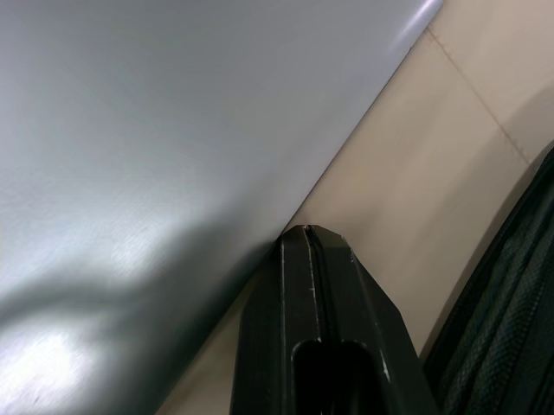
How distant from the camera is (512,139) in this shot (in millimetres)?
123

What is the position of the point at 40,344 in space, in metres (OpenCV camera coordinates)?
(-0.047, 0.028, 0.067)

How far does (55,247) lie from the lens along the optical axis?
6.9 centimetres

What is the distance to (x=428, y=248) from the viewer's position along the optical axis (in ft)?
0.357

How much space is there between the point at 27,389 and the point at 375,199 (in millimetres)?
96

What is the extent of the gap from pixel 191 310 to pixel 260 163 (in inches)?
1.48

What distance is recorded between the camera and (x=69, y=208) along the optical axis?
70mm

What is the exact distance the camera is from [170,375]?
0.076 meters

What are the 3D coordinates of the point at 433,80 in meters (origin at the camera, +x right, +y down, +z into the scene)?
(0.052, -0.041, 0.114)

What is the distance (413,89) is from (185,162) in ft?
0.251

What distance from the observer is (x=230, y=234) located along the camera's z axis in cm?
7.9

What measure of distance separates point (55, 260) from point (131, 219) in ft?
0.055

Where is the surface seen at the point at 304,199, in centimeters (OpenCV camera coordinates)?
(0.7, -0.1, 9.0)

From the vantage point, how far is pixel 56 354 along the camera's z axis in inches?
2.66

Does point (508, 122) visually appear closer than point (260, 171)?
No

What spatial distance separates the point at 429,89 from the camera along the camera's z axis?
0.370 feet

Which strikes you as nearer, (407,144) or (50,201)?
(50,201)

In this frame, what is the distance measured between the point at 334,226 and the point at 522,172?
0.079 m

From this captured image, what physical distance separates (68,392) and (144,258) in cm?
3.0

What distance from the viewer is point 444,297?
10.6 centimetres

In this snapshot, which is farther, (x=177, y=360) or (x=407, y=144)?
(x=407, y=144)
